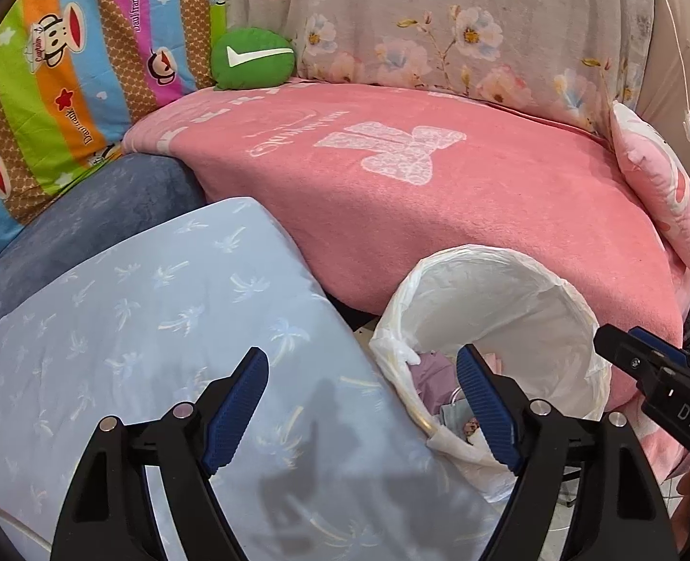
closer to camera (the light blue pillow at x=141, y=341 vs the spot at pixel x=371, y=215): The light blue pillow at x=141, y=341.
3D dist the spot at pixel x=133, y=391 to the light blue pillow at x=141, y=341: 59mm.
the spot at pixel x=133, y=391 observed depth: 220mm.
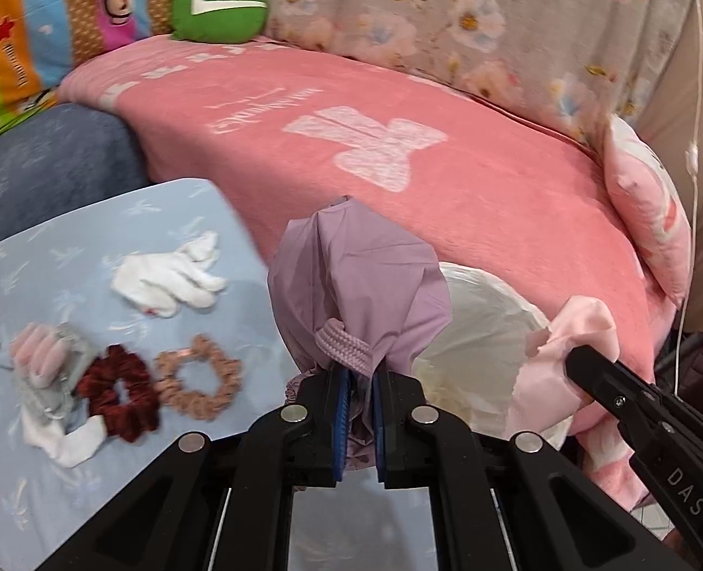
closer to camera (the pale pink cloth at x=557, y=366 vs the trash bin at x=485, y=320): The pale pink cloth.
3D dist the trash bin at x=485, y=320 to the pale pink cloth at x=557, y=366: 287mm.
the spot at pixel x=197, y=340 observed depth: 261mm.
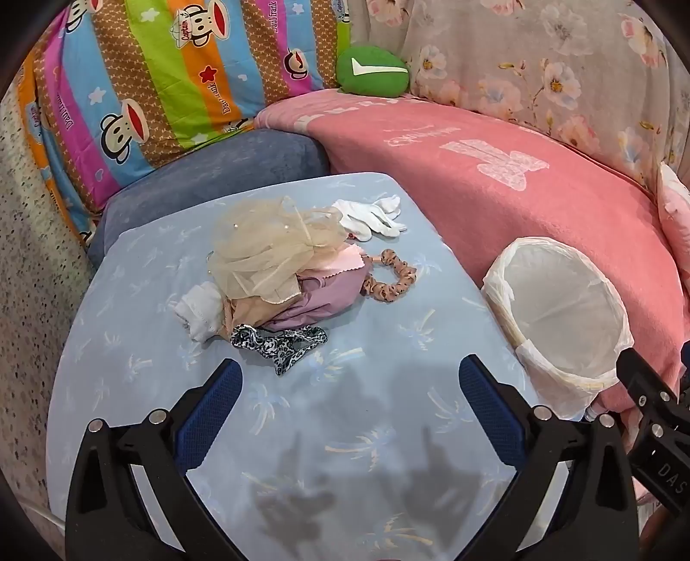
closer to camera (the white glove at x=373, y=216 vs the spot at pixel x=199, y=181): The white glove at x=373, y=216.
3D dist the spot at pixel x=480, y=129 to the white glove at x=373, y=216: 595mm.
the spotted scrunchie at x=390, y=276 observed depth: 316mm.
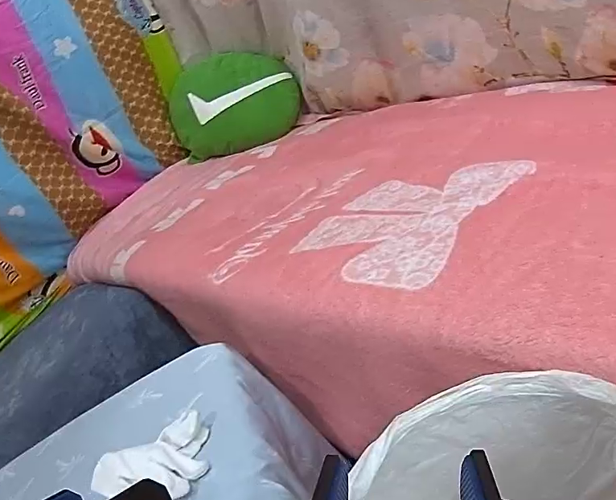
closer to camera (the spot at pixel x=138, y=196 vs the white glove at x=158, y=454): The white glove at x=158, y=454.
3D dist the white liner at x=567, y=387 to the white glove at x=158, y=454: 340mm.
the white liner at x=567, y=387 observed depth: 290mm.
